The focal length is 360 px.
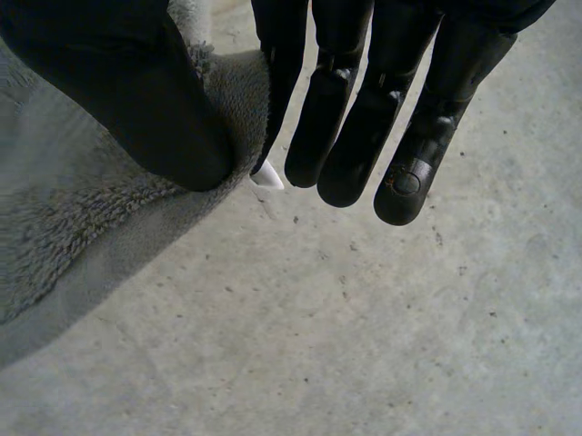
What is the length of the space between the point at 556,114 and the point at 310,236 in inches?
26.57

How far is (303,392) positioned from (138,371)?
0.783 feet

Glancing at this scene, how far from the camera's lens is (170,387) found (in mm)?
489

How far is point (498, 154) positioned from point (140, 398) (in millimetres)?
781

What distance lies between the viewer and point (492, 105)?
760 mm

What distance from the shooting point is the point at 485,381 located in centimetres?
62.6

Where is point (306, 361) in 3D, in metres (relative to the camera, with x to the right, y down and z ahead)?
(0.029, 0.225, 0.547)

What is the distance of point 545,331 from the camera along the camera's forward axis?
2.244 ft

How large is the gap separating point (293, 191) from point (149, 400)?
36.8 centimetres

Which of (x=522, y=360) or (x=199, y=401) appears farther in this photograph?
(x=522, y=360)

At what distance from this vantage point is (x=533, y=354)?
66.6cm

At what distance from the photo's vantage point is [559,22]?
87.6cm

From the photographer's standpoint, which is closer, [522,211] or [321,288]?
[321,288]

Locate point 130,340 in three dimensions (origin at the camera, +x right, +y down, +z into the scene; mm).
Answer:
(-215, 171, 487)

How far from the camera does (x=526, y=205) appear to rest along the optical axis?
28.87 inches

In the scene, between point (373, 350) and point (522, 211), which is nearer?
point (373, 350)

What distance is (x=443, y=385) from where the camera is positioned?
60.3cm
